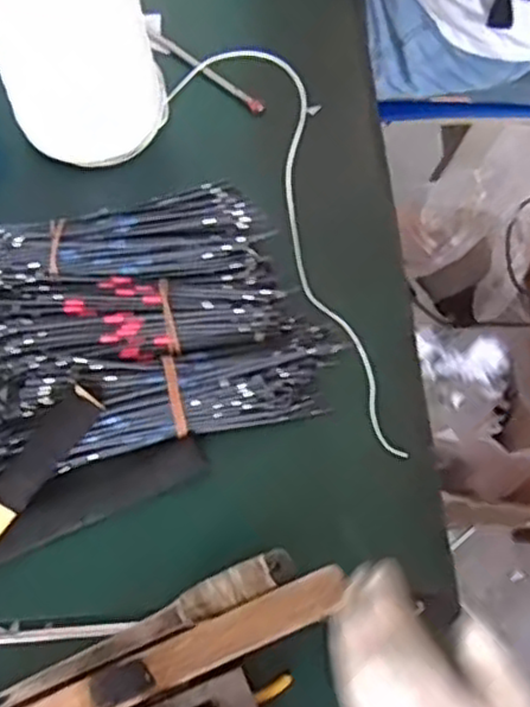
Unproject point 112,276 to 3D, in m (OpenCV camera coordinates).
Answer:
(-0.110, -0.055, 0.537)

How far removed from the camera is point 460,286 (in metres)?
1.09

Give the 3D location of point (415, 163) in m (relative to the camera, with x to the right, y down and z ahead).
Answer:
(0.261, -0.333, 1.321)

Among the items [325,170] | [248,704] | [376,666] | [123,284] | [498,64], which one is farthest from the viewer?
[498,64]

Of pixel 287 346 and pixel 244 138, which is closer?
pixel 287 346

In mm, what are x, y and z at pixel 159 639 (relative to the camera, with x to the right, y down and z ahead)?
(-69, 186, 494)

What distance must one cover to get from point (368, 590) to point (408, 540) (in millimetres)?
107

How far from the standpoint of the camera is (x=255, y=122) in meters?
0.61

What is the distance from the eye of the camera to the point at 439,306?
1150mm

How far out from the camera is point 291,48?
2.043ft

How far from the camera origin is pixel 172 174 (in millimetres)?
626

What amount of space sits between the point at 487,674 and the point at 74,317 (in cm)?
34.1

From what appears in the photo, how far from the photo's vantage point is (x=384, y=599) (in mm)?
422

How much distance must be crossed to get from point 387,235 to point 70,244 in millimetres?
242

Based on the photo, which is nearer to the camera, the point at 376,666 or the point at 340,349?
the point at 376,666

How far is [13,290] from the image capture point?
0.54 m

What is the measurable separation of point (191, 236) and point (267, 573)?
9.48 inches

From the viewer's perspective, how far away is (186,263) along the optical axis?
0.54 metres

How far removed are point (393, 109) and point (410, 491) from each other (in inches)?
24.08

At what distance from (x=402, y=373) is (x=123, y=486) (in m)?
0.22

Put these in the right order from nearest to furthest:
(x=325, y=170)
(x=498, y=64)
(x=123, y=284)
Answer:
1. (x=123, y=284)
2. (x=325, y=170)
3. (x=498, y=64)

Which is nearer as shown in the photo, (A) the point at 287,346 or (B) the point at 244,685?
(B) the point at 244,685

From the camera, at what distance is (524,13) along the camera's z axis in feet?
2.74
